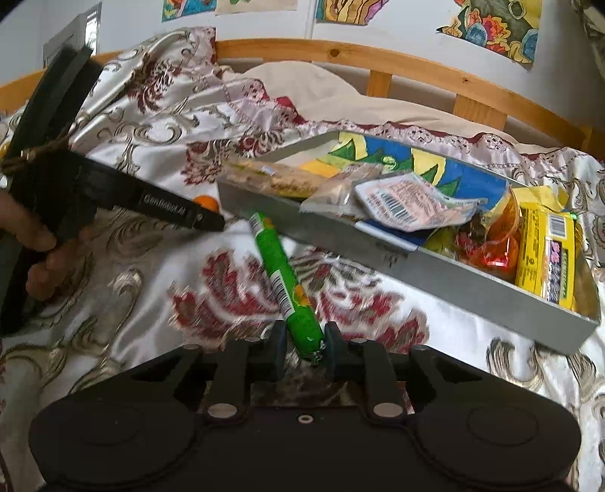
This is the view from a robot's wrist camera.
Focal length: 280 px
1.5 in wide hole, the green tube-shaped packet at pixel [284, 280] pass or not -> Yes
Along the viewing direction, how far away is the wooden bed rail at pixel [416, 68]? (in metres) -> 0.446 m or so.
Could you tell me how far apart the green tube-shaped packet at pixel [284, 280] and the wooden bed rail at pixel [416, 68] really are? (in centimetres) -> About 54.3 cm, straight-line.
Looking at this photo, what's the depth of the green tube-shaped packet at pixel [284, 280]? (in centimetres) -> The green tube-shaped packet at pixel [284, 280] sits about 17.3 cm away.
